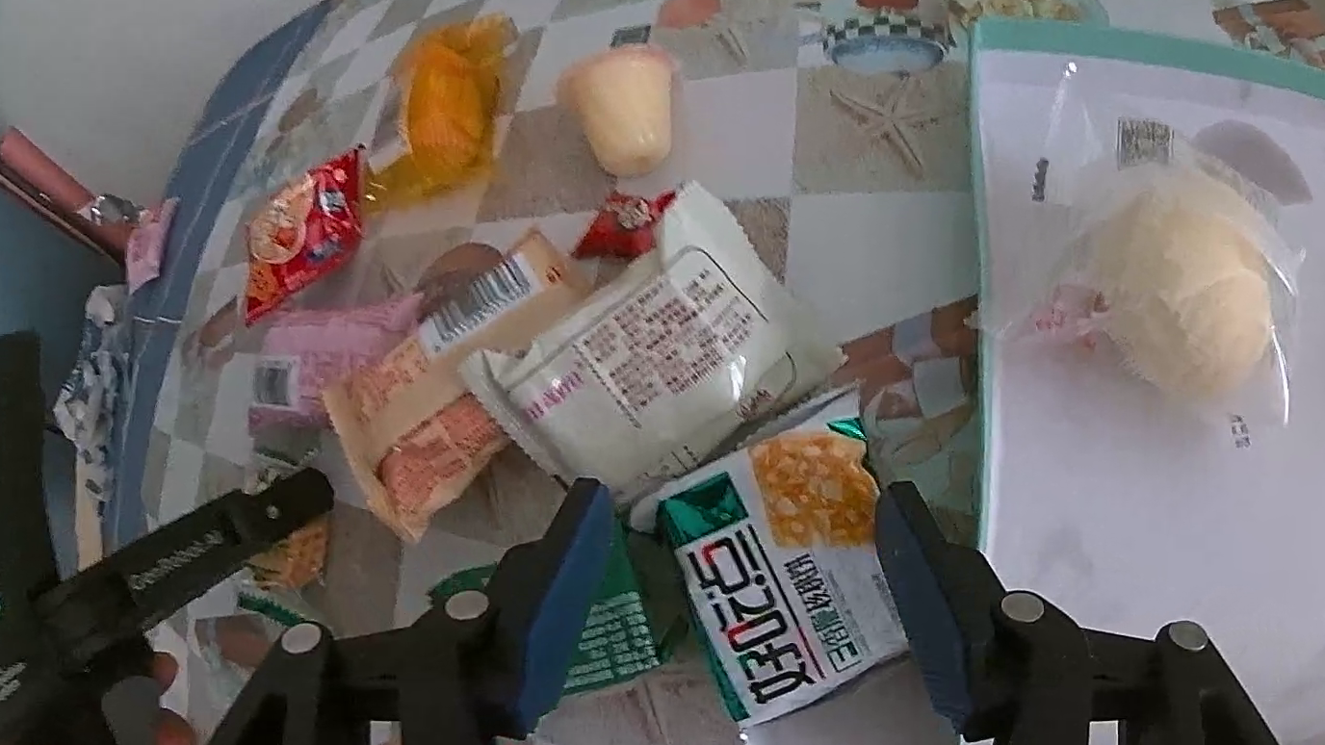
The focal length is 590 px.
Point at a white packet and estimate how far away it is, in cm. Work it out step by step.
Position in the image: (692, 345)
Edge pixels: (533, 457), (769, 271)
Apparent size = sqrt((769 - 533)^2 + (457 - 271)^2) = 300 px
True size ≈ 8.2 cm
Depth = focal length * true size / apparent size = 590 * 8.2 / 300 = 16.1 cm
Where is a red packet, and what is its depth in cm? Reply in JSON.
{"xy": [307, 227], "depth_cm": 22.1}
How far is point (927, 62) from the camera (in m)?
0.198
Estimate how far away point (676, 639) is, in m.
0.134
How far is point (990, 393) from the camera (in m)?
0.126
